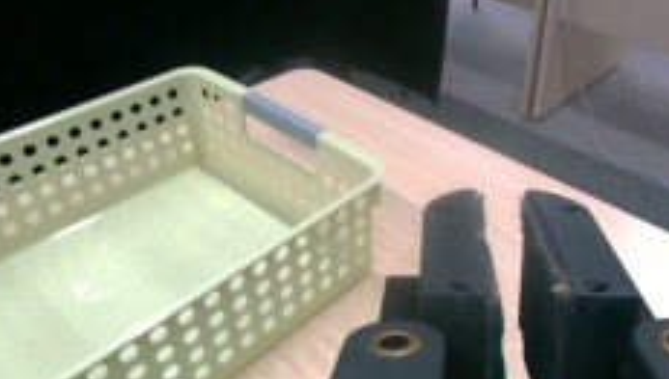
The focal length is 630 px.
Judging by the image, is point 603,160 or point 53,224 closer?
point 53,224

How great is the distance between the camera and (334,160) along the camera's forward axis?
1.368 feet

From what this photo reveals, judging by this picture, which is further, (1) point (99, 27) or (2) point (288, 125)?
(1) point (99, 27)

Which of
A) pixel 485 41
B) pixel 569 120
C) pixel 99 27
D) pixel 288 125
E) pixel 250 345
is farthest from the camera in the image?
pixel 485 41

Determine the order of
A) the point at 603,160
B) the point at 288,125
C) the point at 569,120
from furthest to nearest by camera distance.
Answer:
1. the point at 569,120
2. the point at 603,160
3. the point at 288,125

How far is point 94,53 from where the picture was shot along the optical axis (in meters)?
1.461

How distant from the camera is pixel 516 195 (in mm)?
494

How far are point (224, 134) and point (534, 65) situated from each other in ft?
4.864

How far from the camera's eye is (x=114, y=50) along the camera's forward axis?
1.492 metres

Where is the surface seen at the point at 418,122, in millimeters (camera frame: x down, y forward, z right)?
(-62, 590, 80)

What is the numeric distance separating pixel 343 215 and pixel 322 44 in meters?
1.398

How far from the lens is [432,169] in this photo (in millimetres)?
529

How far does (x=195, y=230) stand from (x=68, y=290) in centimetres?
8.9

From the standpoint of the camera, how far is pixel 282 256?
35.4 centimetres

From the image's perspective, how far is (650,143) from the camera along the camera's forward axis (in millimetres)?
1751

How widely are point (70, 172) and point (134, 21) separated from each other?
1.109 meters

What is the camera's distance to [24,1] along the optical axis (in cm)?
132.4

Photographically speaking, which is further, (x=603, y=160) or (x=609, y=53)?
(x=609, y=53)

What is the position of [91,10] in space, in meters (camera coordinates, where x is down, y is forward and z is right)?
(-0.372, 1.415, -0.494)

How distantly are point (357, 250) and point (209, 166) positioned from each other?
18.4 cm

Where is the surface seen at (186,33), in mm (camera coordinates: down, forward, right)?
(-373, 1590, -343)

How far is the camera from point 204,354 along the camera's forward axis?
13.52 inches
